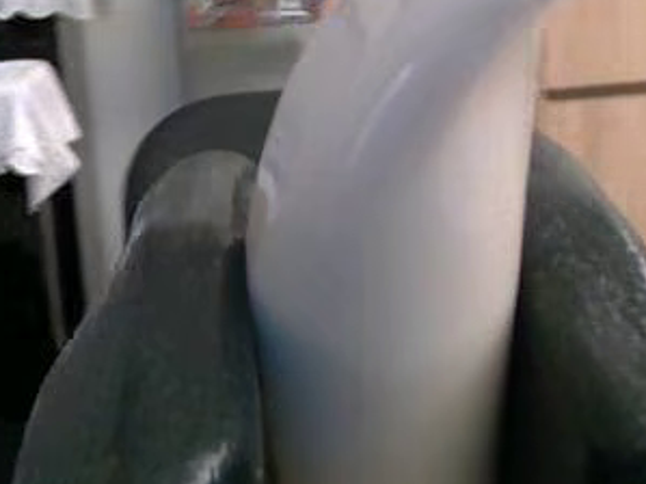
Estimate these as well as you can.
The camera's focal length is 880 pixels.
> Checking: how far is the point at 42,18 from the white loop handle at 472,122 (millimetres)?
around 1300 mm
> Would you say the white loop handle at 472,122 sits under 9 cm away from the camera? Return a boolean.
true
